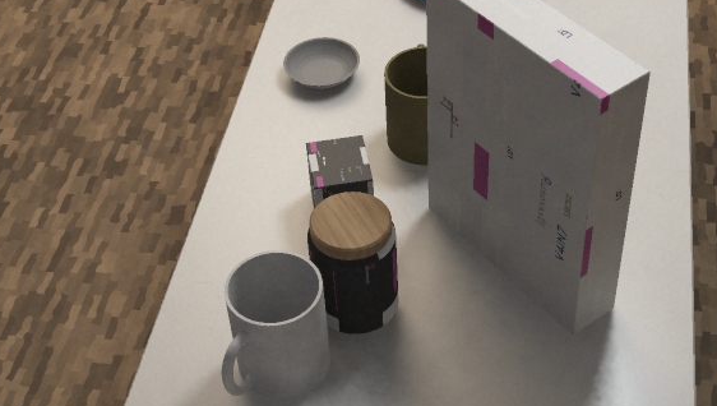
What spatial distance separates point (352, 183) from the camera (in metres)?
1.193

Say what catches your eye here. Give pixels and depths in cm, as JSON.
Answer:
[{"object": "mug", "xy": [280, 346], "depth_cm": 104.8}, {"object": "bowl", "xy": [322, 61], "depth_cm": 143.0}, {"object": "box", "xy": [531, 138], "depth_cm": 103.8}]

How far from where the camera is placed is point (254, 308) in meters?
1.127

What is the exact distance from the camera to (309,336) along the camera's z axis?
1057mm

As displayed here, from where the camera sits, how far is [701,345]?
1920 mm

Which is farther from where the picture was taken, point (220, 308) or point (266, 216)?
point (266, 216)

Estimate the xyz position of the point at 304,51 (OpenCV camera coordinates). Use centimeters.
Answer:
(-6.4, -17.8, 143.2)

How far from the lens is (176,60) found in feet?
8.147

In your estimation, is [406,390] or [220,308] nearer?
[406,390]

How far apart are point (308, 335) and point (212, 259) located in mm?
207

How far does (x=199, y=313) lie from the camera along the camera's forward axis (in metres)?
1.176

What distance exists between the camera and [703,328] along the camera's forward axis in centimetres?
194.3

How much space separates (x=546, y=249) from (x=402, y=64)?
30.0 cm

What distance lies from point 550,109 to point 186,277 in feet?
1.373

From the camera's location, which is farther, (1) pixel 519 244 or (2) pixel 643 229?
(2) pixel 643 229

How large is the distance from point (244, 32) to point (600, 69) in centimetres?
165.6

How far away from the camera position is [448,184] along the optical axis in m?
1.200

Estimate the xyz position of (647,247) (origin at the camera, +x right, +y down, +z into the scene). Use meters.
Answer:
(0.283, 0.043, 1.209)
